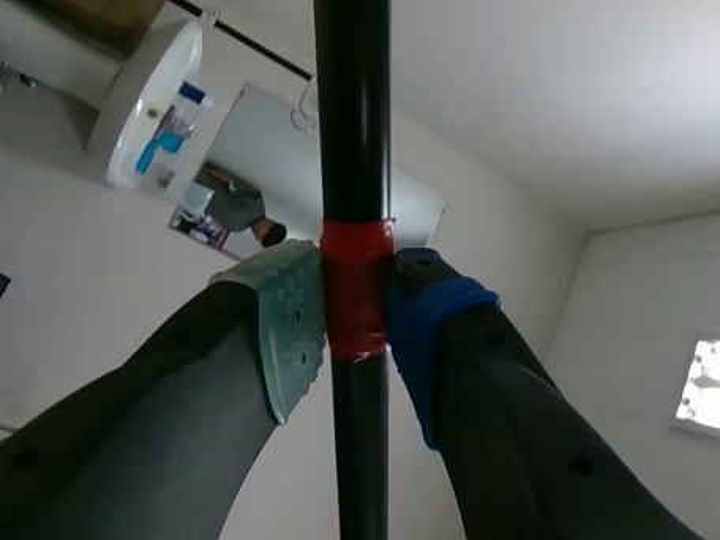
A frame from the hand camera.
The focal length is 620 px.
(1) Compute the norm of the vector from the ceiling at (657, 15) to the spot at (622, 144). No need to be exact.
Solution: 0.6 meters
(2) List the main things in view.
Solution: Gripper fingers, black pole, red band, mirror, sink, window, walls, ceiling
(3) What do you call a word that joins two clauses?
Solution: A conjunction
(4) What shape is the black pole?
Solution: It is a long, straight cylinder.
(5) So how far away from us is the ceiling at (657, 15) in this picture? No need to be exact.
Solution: 1.4 meters
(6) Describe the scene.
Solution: A gripper with two dark fingers is closed around a black pole wrapped with a red band. The view is tilted, showing a pale-walled room with a white sink, a mirror and a small bright window. A person can be seen reflected in the mirror.
